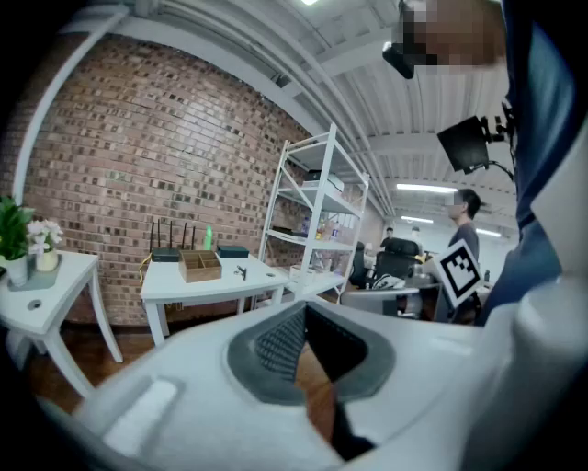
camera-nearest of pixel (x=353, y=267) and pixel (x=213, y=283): Pixel (x=213, y=283)
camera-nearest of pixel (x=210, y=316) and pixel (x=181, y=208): Pixel (x=181, y=208)
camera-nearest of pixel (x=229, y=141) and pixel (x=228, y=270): Pixel (x=228, y=270)
